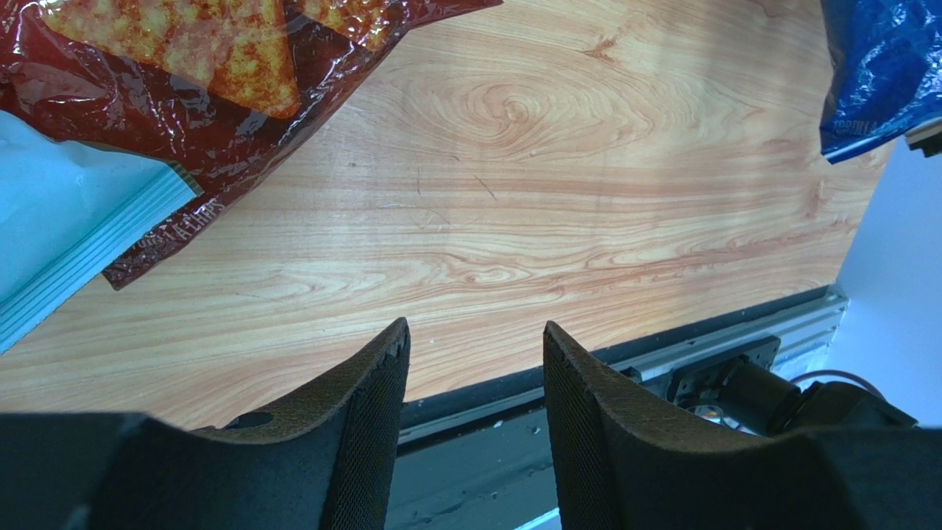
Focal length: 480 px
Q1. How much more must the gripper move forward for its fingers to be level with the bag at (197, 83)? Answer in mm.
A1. 42

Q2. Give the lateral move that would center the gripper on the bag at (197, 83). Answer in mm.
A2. left: 77

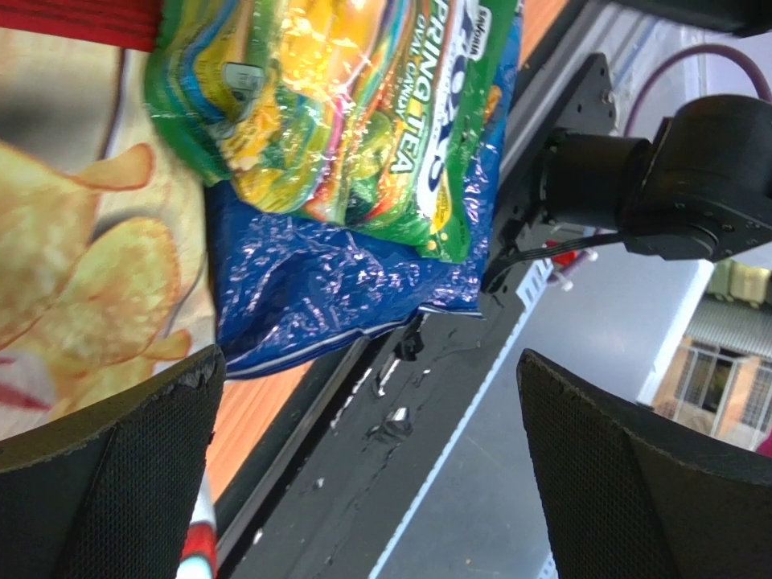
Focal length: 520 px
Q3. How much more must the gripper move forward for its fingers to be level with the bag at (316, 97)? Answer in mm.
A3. 61

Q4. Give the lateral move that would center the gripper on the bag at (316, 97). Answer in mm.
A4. left: 16

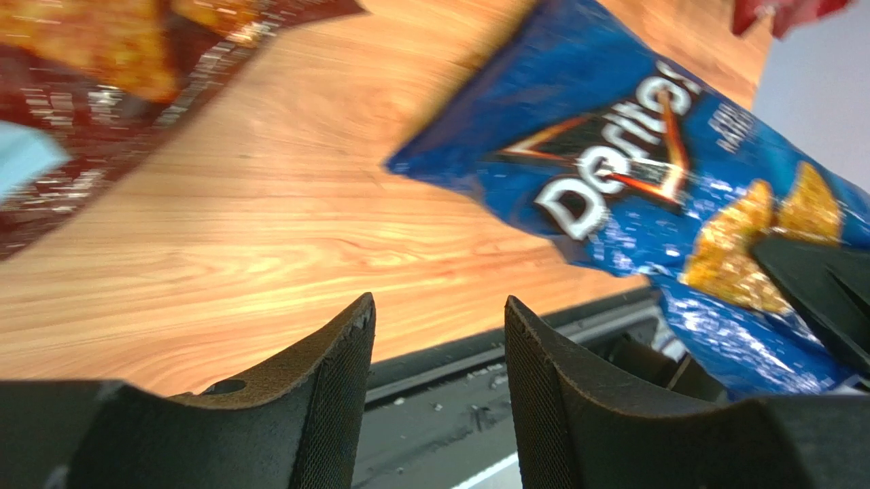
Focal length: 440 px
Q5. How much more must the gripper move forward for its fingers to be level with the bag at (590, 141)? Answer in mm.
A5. 115

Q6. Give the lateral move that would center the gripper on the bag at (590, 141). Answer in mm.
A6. right: 80

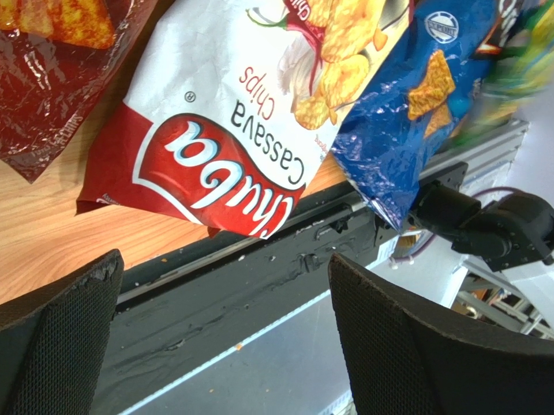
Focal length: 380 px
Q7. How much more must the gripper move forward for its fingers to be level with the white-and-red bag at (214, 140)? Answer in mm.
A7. 76

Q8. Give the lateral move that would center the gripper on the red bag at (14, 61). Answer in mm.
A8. left: 84

